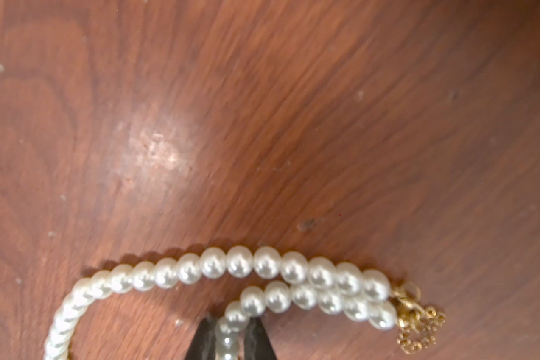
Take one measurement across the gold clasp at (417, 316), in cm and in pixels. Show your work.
Real span ≈ 1.3 cm
Endpoints: (398, 319), (444, 313)
Span in the image = √((444 − 398)² + (319 − 313)²) = 46 px
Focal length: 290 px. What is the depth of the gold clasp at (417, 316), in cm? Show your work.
Depth = focal length × real span ÷ span in the image = 290 × 1.3 ÷ 46 = 8.2 cm
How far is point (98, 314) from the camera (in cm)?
9.9
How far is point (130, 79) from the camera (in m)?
0.066
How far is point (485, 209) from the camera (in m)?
0.071
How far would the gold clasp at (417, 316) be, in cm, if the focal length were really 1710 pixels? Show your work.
Depth = focal length × real span ÷ span in the image = 1710 × 1.3 ÷ 46 = 48.3 cm
